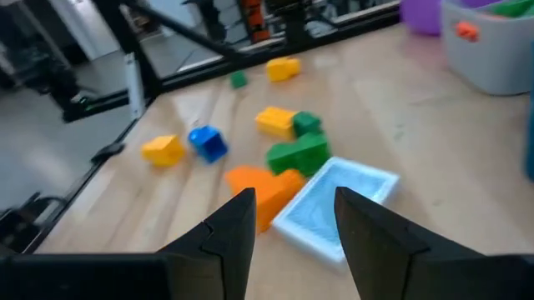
(1) Were the blue brick near x=208, y=142 dragged directly toward the gripper, would it drift left or right in this view?
A) left
B) right
Solution: B)
(2) Tearing strips off a print of this image starting at its top, which of the blue brick near x=208, y=142 or the orange brick near x=264, y=193 is torn away first?
A) the blue brick
B) the orange brick
Solution: A)
(3) From the camera's angle, does the blue brick near x=208, y=142 head right if it's pushed at the green brick near x=296, y=154?
A) no
B) yes
Solution: B)
(4) Suppose a sound pulse were emitted from the camera. Which would it hit later, the pale blue card near x=319, y=203 or the blue brick near x=208, y=142?
A) the blue brick
B) the pale blue card
Solution: A)
(5) Relative to the orange brick near x=264, y=193, does the blue brick near x=208, y=142 belong to the foreground or the background of the shot?
A) the background
B) the foreground
Solution: A)
